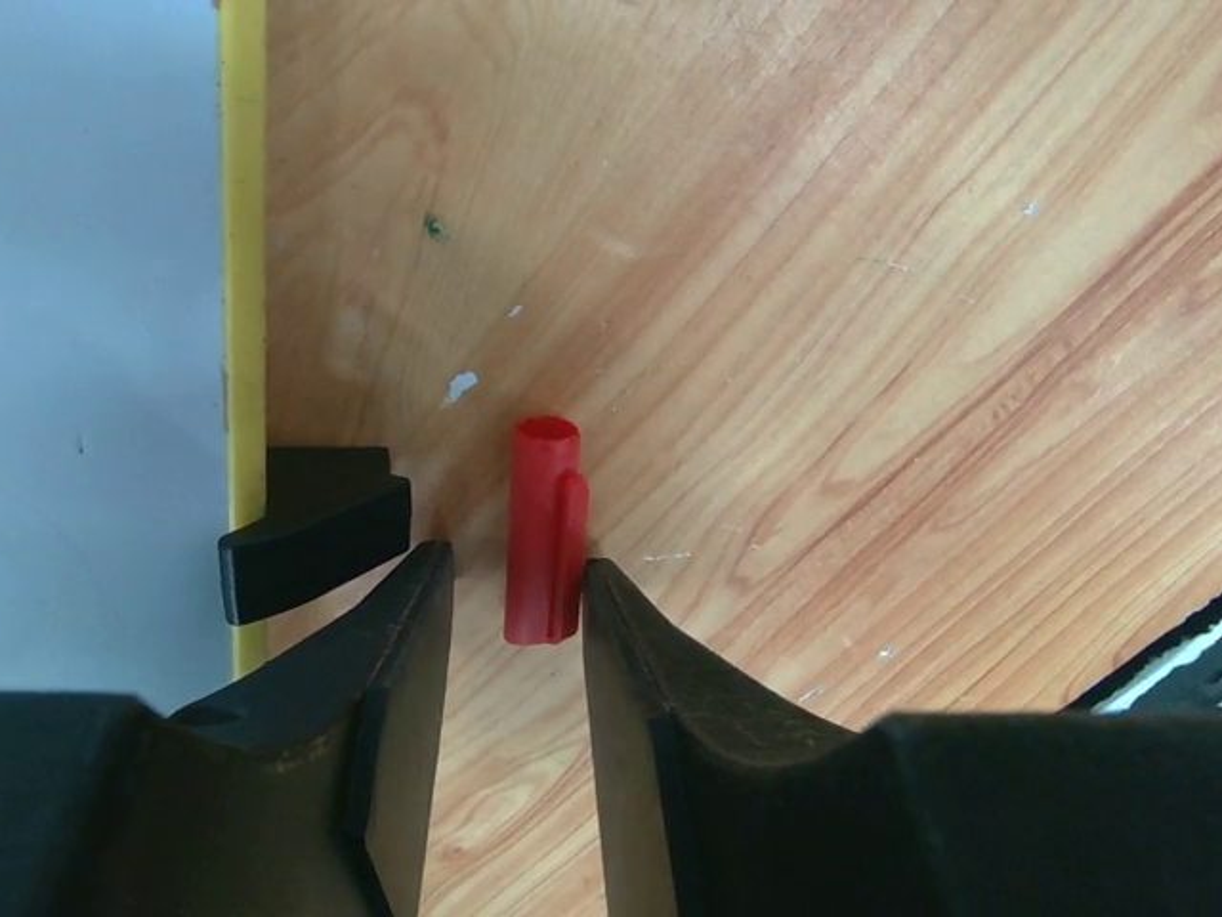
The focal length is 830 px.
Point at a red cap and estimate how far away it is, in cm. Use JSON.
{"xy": [547, 478], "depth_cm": 13.6}
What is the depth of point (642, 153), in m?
0.121
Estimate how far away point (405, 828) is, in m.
0.095
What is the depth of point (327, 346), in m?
0.134
